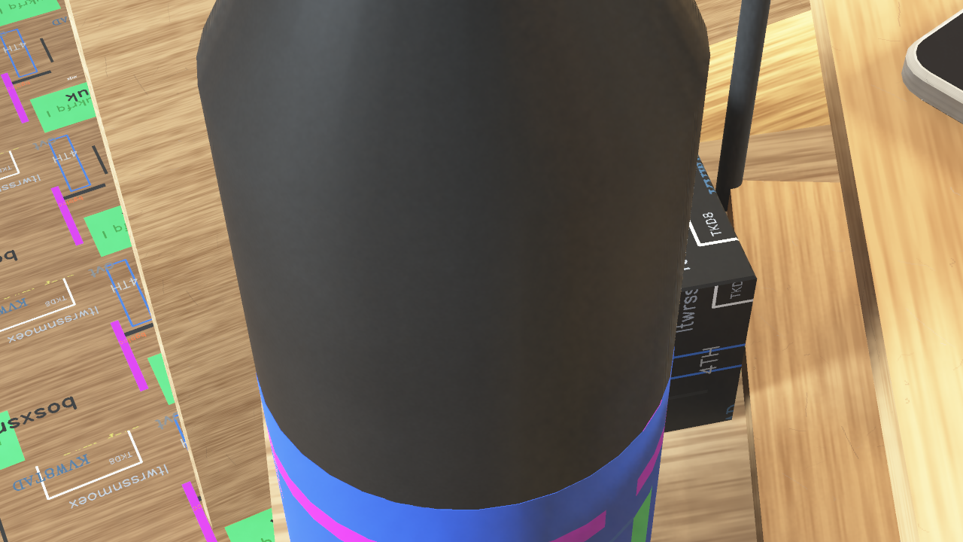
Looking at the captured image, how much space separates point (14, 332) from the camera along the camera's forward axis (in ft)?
4.408

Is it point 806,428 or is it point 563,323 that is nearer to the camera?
point 563,323

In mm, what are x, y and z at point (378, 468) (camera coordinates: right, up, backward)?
(-19, -37, -274)

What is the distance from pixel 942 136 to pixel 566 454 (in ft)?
0.401

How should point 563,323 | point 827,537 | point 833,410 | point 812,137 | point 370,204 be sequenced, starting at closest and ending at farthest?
1. point 370,204
2. point 563,323
3. point 827,537
4. point 833,410
5. point 812,137

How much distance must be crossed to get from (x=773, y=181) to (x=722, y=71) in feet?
0.267

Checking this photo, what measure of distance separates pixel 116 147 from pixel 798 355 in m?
0.529

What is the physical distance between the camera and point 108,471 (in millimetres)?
1236

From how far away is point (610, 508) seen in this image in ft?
0.982

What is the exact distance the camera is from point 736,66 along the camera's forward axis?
19.84 inches

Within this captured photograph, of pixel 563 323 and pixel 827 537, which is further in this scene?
pixel 827 537

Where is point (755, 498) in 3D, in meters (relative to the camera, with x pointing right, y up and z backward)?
(0.086, -0.071, -0.458)

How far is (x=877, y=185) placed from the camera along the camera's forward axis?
31.9 centimetres

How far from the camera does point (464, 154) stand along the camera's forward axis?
0.219 metres

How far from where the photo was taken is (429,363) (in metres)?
0.247

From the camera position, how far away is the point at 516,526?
11.23 inches

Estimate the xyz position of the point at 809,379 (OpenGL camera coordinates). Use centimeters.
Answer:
(10.8, -3.5, -48.2)

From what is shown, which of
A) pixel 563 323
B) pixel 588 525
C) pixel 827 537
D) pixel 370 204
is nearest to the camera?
pixel 370 204

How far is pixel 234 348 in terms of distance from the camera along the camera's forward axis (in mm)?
1060

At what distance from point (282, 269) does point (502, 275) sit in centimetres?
3.9

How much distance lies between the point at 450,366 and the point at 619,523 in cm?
7.8

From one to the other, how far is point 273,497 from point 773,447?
15.9cm

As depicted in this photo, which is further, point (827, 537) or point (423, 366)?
point (827, 537)
